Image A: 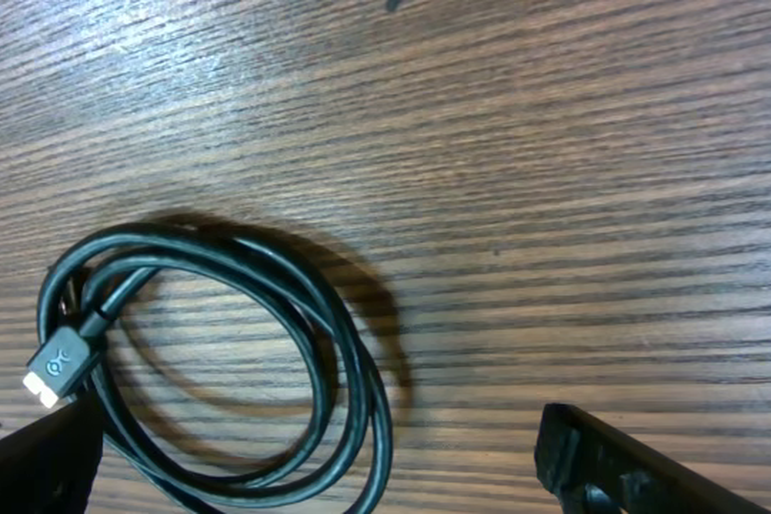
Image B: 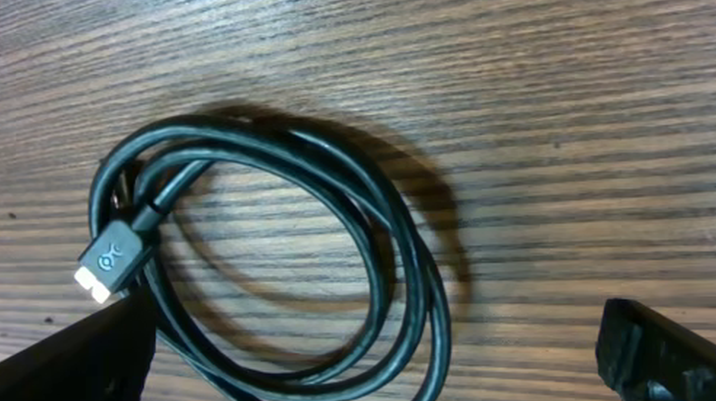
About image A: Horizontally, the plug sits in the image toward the left.
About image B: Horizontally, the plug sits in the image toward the left.
